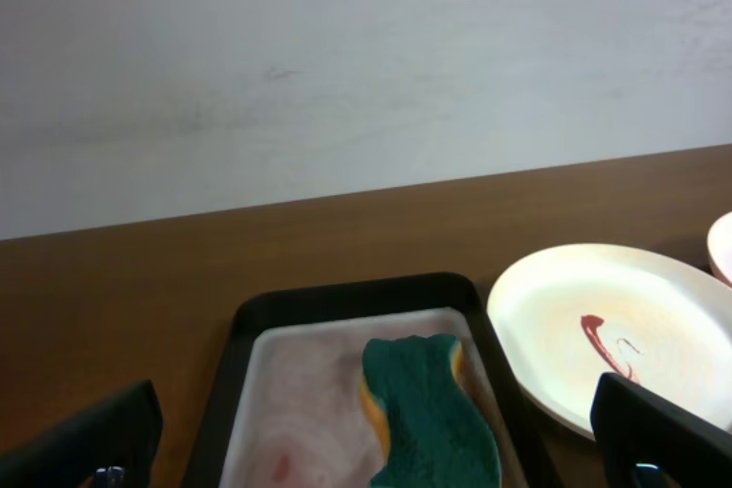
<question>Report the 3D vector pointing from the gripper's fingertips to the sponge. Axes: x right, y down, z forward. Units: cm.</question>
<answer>(2.8, 6.6, 15.3)</answer>
